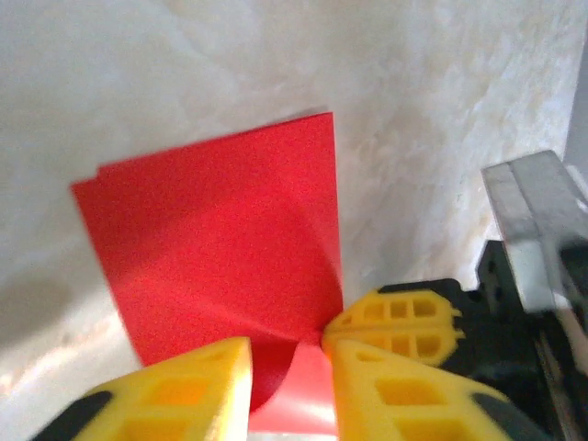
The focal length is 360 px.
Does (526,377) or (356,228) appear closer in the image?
(526,377)

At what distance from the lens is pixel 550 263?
100mm

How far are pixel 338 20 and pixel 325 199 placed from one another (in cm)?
7.4

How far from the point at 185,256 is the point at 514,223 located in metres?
0.10

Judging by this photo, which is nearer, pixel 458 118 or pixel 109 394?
pixel 109 394

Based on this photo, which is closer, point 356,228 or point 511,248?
point 511,248

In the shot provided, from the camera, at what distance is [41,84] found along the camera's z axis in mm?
84

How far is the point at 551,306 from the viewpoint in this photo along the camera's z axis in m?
0.11

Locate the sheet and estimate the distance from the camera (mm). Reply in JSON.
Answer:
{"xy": [211, 239], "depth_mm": 127}

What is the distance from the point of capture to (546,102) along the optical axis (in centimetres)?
36.8

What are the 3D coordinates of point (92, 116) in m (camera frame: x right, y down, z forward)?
(-0.051, -0.028, 0.093)

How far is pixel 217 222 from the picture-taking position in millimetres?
127

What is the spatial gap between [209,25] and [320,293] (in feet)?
0.40

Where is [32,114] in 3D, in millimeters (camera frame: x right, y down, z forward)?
(-60, -26, 84)

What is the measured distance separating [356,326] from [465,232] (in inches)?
6.61

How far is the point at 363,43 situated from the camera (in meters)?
0.16

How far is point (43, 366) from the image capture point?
98mm

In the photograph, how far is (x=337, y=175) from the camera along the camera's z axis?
166 mm
